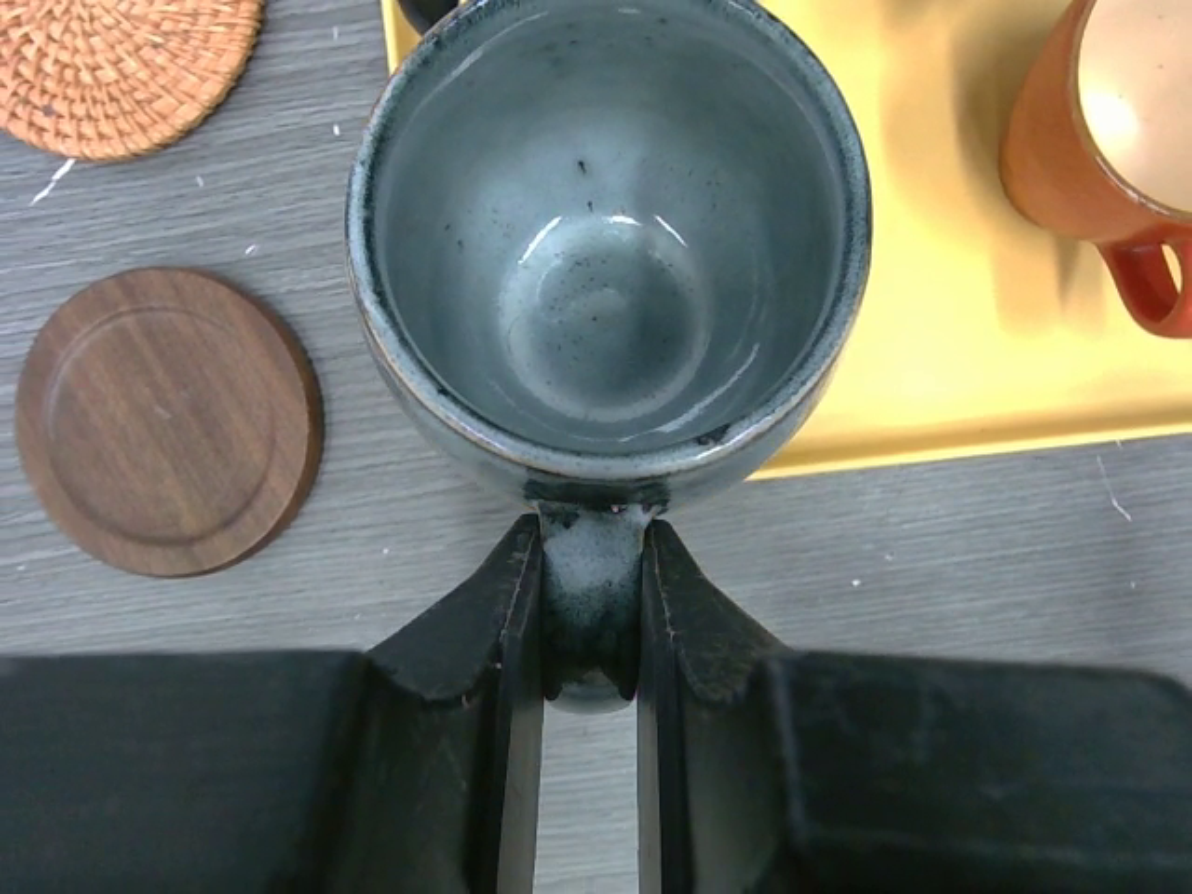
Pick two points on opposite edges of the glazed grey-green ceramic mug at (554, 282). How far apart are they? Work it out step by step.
Physical span ≈ 8.1 cm
Edges: (358, 158), (793, 433)
Apparent span = sqrt((793 - 358)^2 + (433 - 158)^2) = 515 px
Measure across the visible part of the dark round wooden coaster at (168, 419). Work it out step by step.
Physical span ≈ 8.8 cm
Edges: (169, 269), (169, 576)
Apparent span = 576 - 269 = 307 px
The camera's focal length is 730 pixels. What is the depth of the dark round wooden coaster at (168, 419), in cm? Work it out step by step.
Distance = focal length * physical span / apparent span = 730 * 8.8 / 307 = 20.9 cm
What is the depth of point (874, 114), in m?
0.201
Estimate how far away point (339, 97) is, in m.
0.208
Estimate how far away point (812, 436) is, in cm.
20.6
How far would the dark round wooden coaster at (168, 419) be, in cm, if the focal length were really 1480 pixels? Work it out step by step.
Distance = focal length * physical span / apparent span = 1480 * 8.8 / 307 = 42.4 cm
